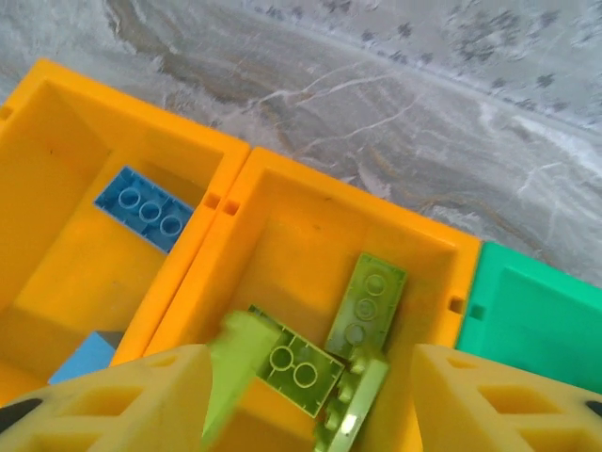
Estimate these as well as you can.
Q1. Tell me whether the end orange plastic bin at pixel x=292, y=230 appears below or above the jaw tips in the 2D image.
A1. In the 2D image, the end orange plastic bin at pixel x=292, y=230 is above the jaw tips.

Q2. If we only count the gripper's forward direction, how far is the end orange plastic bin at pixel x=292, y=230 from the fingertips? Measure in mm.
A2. 147 mm or so.

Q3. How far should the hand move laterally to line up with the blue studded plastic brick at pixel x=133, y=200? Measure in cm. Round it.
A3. Something like 11 cm to the left.

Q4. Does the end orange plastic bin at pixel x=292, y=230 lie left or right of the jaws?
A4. Left!

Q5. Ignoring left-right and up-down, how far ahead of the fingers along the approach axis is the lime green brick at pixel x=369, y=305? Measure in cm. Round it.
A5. 11 cm or so.

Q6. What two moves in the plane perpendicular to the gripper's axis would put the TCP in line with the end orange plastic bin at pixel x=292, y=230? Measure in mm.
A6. It's 12 mm to the left and 34 mm down in the gripper's frame.

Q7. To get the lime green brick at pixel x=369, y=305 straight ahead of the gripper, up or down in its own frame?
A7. To aim directly at the lime green brick at pixel x=369, y=305, the end effector must shift, in its own frame, down.

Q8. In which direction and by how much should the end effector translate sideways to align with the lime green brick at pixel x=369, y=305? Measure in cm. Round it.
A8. 4 cm to the right or so.

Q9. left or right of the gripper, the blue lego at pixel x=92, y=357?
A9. Pretty sure it's left.

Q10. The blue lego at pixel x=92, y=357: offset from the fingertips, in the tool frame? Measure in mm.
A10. In the gripper's own frame, the offset from the fingertips to the blue lego at pixel x=92, y=357 is 111 mm to the left, 69 mm down and 70 mm forward.

